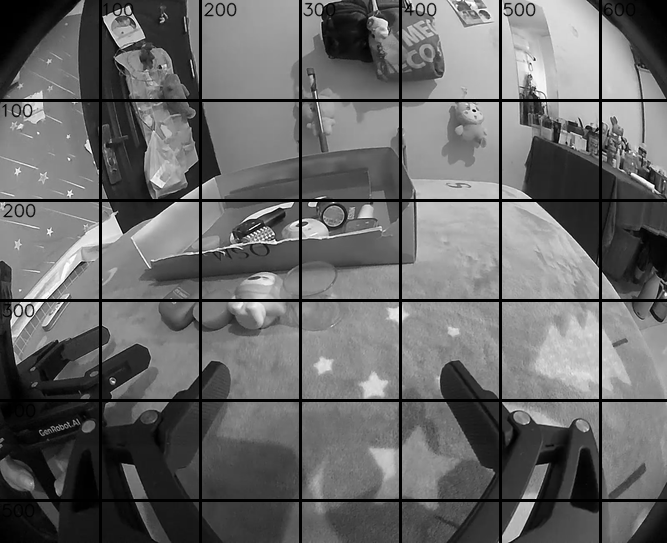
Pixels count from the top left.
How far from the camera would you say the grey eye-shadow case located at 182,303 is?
about 198 mm
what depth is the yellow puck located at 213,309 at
about 188 mm
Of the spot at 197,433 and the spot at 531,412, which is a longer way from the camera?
the spot at 531,412
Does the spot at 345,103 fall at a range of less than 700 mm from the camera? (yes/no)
no
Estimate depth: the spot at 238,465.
about 107 mm
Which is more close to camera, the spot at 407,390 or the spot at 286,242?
the spot at 407,390
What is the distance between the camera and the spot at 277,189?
about 386 mm
